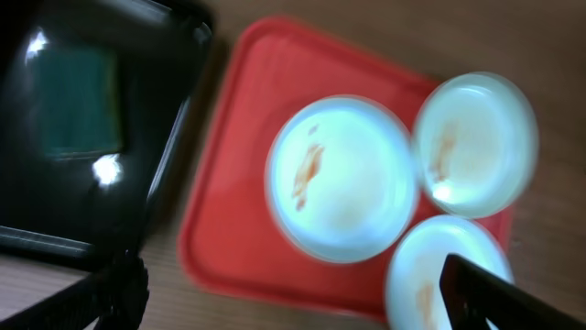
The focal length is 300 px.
Physically, the green sponge is about 9 centimeters in length.
Comparing the green sponge with the tray at pixel (x=294, y=67), the nearer to the camera is the green sponge.
